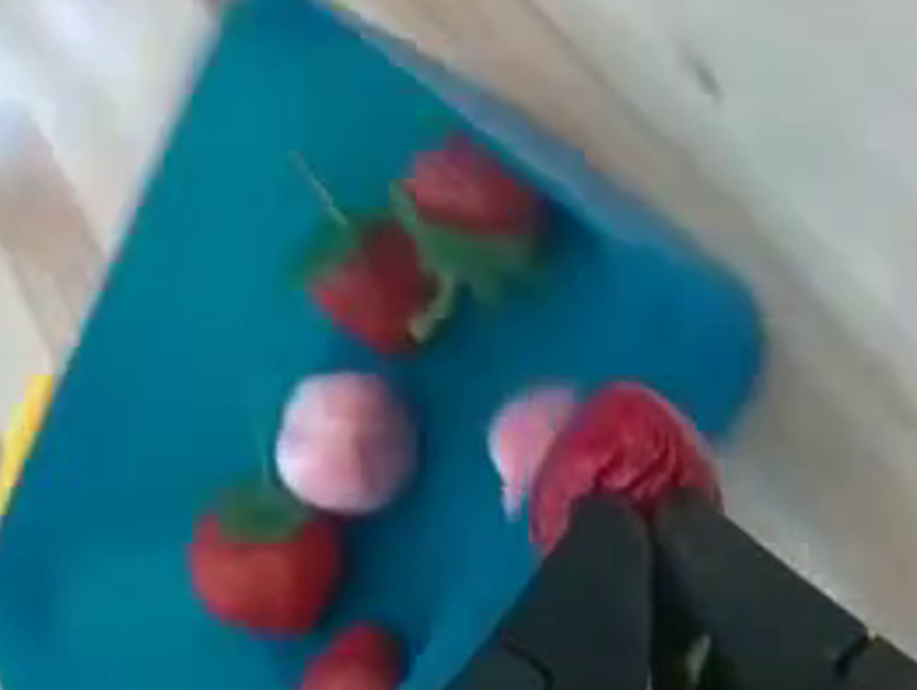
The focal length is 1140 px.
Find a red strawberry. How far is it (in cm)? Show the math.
Location: (267, 544)
Opposite edges: (196, 527), (330, 594)
Size in the image = sqrt((330 - 196)^2 + (594 - 527)^2) = 150 px
Actual size: about 3.7 cm
Depth = focal length * actual size / size in the image = 1140 * 3.7 / 150 = 28.1 cm
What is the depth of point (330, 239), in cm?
27.0
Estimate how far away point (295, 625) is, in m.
0.279
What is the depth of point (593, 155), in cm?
25.7
